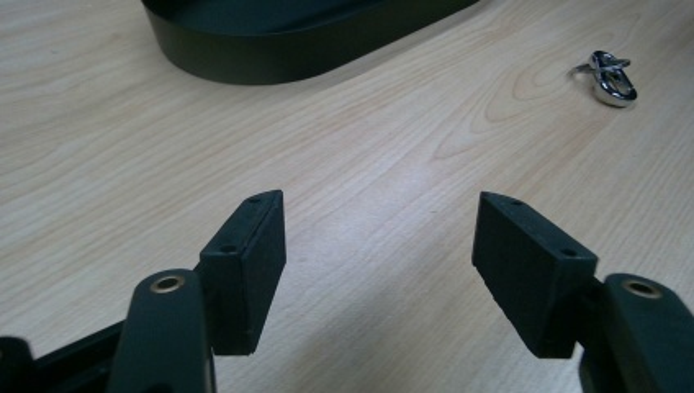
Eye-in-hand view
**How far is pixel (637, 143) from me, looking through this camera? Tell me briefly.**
Approximately 18.9 centimetres.

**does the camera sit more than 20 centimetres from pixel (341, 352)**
no

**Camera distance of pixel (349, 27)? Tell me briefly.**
21.3 centimetres from the camera.

